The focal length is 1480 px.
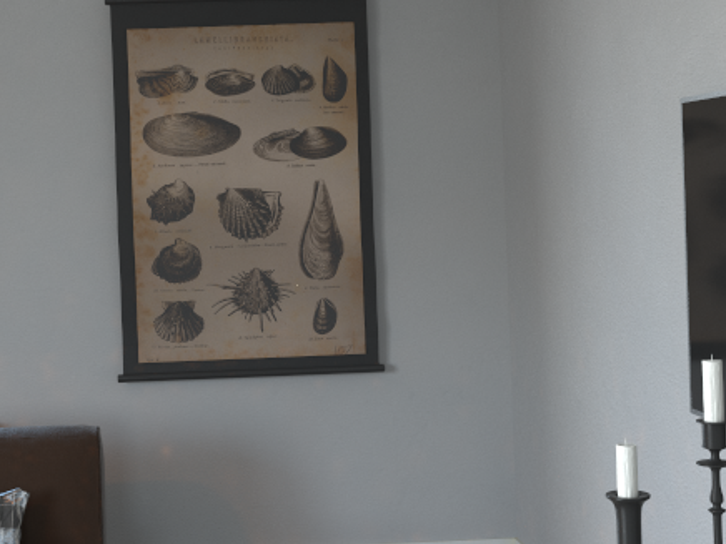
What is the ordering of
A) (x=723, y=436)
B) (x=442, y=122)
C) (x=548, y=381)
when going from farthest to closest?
(x=442, y=122)
(x=548, y=381)
(x=723, y=436)

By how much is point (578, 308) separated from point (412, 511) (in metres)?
1.03

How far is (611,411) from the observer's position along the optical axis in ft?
11.7

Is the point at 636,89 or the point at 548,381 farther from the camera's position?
the point at 548,381

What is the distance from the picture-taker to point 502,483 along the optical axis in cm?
454

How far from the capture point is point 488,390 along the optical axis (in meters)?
4.52

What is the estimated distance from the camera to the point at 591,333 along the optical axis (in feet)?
12.1

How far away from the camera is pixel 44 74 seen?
4.28 metres

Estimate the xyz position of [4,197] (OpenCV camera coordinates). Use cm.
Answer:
(-106, -22, 428)

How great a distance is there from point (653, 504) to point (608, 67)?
3.24 ft

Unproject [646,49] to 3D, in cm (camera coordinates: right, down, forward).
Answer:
(60, -48, 319)

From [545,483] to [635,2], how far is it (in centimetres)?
150

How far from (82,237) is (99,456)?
80 cm

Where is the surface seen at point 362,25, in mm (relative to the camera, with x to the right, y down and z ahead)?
(-2, -730, 4365)

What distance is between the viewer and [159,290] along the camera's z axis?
433 cm

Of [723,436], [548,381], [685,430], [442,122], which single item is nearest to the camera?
[723,436]

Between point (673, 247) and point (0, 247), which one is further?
point (0, 247)

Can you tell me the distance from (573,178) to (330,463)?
4.03 ft

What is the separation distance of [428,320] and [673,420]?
140cm

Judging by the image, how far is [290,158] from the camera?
172 inches

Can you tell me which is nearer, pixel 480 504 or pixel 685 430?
pixel 685 430

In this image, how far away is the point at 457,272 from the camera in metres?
4.49

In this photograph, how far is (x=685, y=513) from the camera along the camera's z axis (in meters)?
3.12
